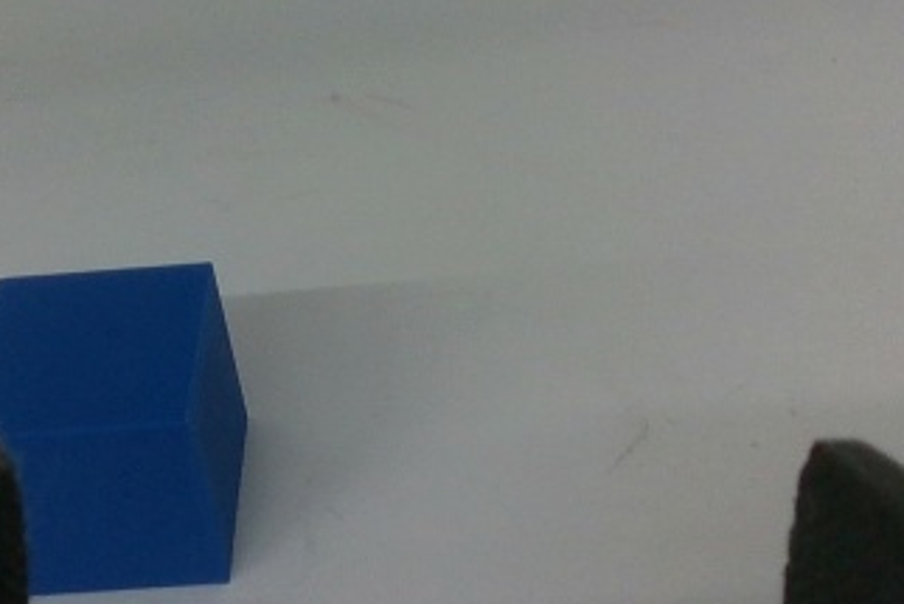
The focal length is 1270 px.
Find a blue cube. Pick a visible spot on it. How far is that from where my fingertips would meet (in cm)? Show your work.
Where the fingertips would meet: at (402, 534), depth ≈ 11.9 cm
Blue cube: at (102, 391), depth ≈ 25.6 cm
Ahead = object depth - fingertip depth = 25.6 - 11.9 = 13.7 cm
Right of the fingertips ≈ -5.2 cm
Down from the fingertips ≈ 0.8 cm
Distance = √(ahead² + right² + down²) = √(13.7² + (-5.2)² + 0.8²) = 14.7 cm
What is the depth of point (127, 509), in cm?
26.1
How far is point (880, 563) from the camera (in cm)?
10.0
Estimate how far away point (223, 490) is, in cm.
27.4
